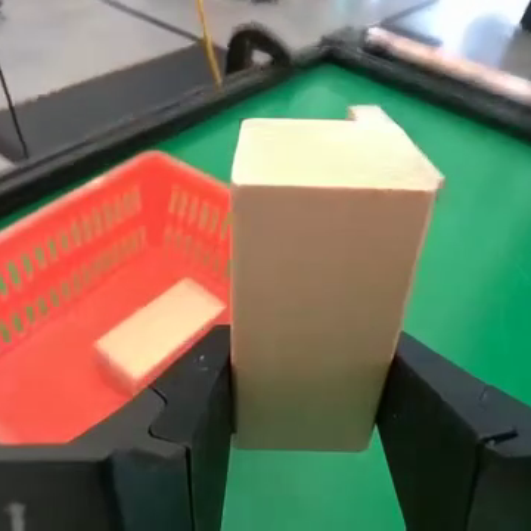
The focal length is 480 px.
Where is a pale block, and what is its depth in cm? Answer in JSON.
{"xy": [334, 177], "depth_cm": 7.1}
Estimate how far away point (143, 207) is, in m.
0.263
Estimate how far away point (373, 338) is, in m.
0.085
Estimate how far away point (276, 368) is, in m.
0.090
